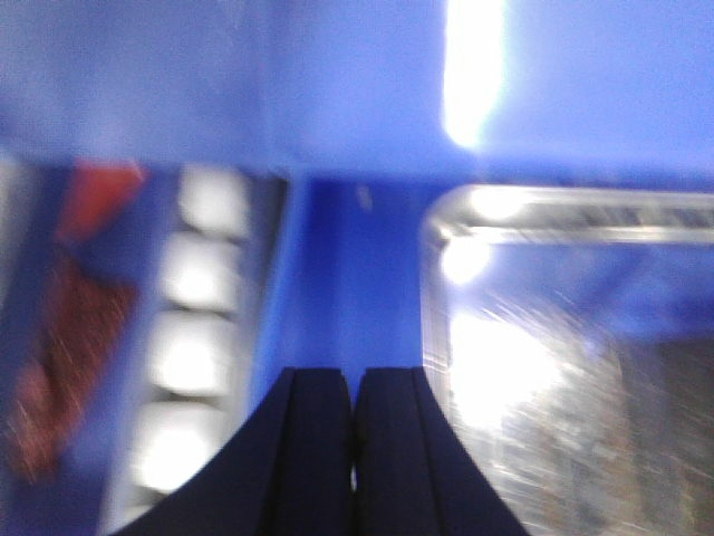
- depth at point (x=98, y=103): 9 inches
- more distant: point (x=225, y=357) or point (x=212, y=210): Point (x=212, y=210)
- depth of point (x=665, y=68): 7 inches
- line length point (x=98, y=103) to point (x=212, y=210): 3 inches
